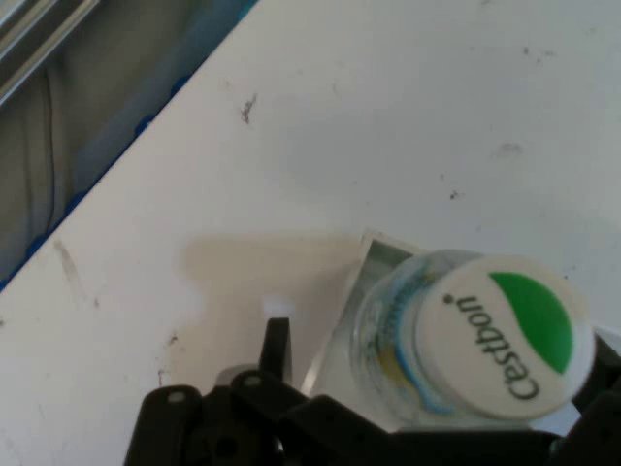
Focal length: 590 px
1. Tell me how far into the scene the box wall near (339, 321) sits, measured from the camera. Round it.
12 inches
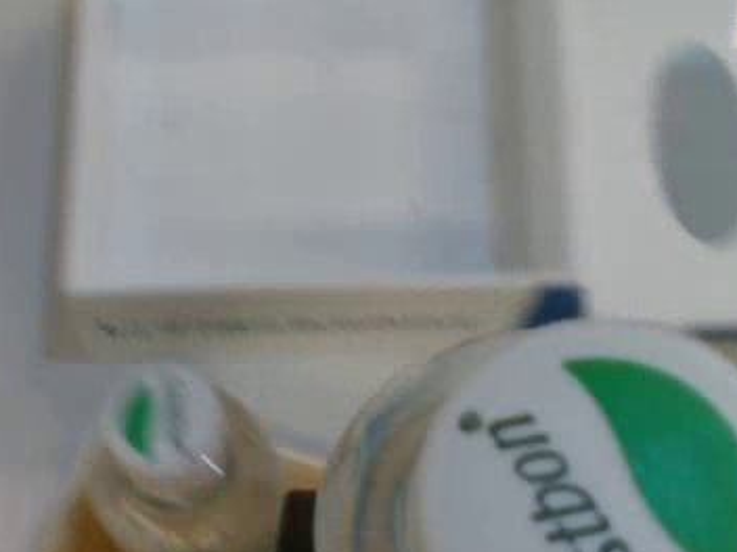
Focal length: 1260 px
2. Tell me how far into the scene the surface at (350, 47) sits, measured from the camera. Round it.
24 inches
